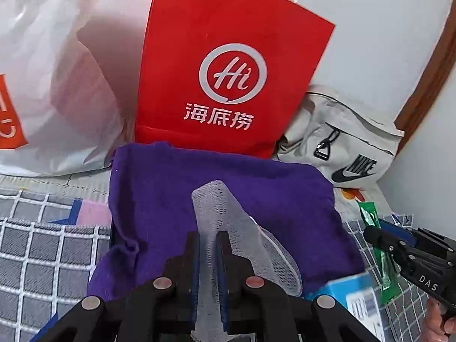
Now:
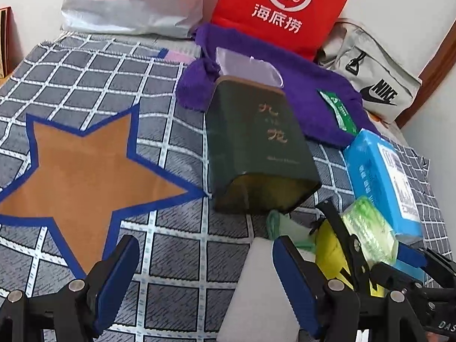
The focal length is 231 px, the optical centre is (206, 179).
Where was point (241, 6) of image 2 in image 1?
[167, 110]
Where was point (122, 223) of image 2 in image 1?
out of view
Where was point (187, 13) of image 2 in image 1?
[97, 139]
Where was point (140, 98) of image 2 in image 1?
[56, 304]
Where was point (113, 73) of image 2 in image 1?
[24, 261]
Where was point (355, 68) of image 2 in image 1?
[326, 151]
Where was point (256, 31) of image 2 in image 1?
[193, 137]
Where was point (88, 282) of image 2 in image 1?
on the gripper
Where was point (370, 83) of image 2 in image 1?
[344, 164]
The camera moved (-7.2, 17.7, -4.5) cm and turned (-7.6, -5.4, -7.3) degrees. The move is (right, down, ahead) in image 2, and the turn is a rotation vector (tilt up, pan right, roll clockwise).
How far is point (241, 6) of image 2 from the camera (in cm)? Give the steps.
In image 1: (167, 110)
Lens distortion: too large to triangulate
Depth ≈ 32.9 cm
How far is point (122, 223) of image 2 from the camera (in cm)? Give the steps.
In image 1: out of view, so can't triangulate
Depth ≈ 16.8 cm
